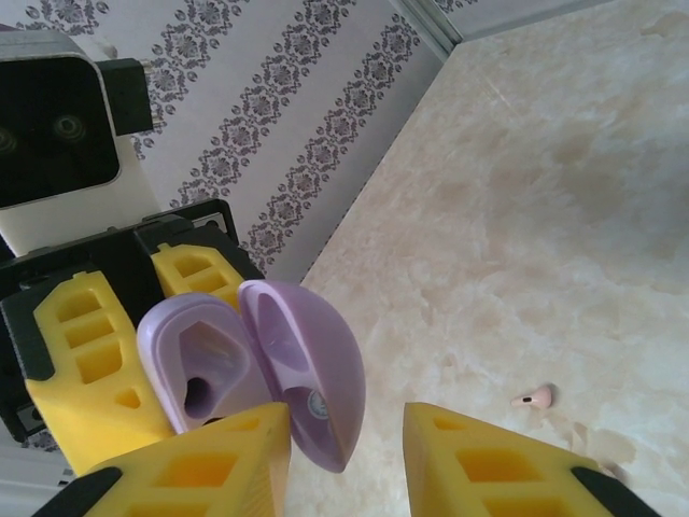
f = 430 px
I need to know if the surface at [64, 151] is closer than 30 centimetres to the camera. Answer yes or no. Yes
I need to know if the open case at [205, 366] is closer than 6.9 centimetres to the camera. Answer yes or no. No
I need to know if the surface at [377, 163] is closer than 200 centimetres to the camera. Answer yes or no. Yes
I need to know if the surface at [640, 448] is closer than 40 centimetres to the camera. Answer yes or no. Yes
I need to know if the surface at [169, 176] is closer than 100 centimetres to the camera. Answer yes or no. Yes
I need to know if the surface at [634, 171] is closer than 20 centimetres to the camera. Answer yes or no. No
